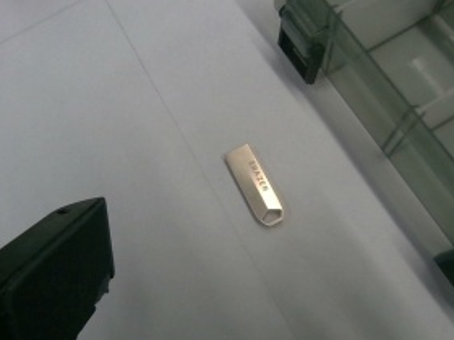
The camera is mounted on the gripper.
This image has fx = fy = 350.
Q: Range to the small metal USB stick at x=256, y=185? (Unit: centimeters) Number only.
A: 15.5
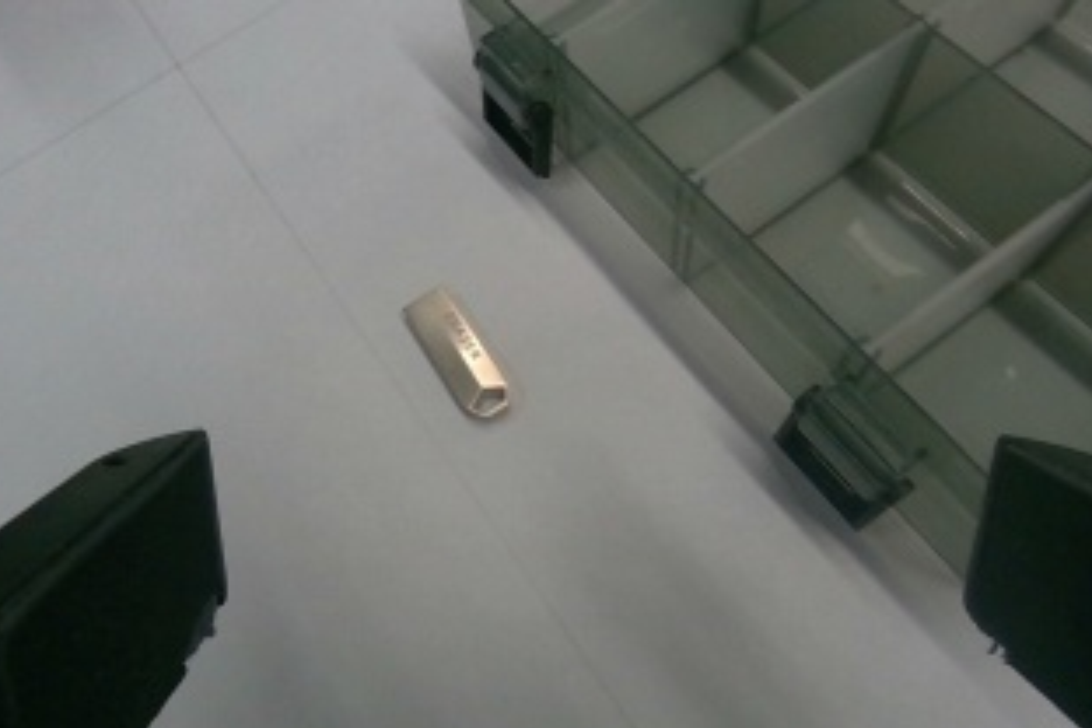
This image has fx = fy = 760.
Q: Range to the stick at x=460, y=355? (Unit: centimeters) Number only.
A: 18.7
